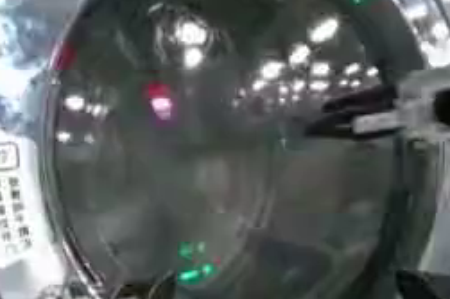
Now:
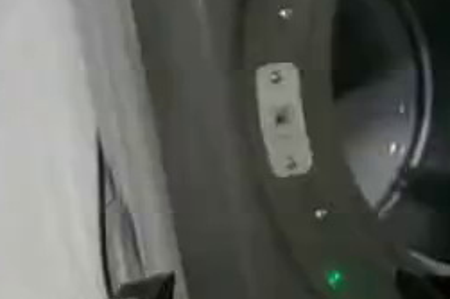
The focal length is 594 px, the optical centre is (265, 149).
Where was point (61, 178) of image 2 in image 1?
out of view
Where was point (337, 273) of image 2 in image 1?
out of view
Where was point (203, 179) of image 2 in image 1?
out of view
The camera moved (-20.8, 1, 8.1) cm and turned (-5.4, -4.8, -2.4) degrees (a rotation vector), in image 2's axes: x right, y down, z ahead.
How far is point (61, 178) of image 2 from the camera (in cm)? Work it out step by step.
Same point in image 1: out of view, so can't triangulate
Estimated depth: about 111.7 cm
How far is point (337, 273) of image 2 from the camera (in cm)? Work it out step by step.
Same point in image 1: out of view, so can't triangulate
Estimated depth: about 46.8 cm
